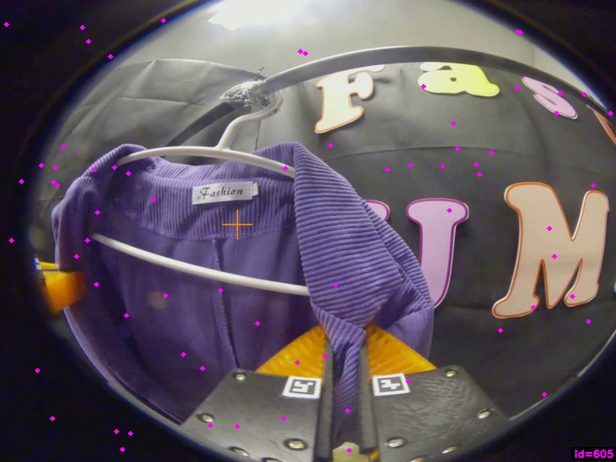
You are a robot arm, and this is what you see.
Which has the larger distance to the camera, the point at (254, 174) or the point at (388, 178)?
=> For the point at (254, 174) versus the point at (388, 178), the deeper object is the point at (388, 178).
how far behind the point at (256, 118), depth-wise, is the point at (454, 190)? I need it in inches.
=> How much farther the point at (454, 190) is than the point at (256, 118) from the camera: 6.8 in.
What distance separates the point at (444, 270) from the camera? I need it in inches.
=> Looking through the camera, the point at (444, 270) is about 12.7 in away.
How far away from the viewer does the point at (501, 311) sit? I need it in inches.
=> In this image, the depth of the point at (501, 311) is roughly 9.0 in.
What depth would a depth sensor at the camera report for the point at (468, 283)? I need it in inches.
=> The point at (468, 283) has a depth from the camera of 11.3 in.
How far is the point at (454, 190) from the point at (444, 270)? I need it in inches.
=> The actual distance between the point at (454, 190) and the point at (444, 270) is close to 7.1 in.
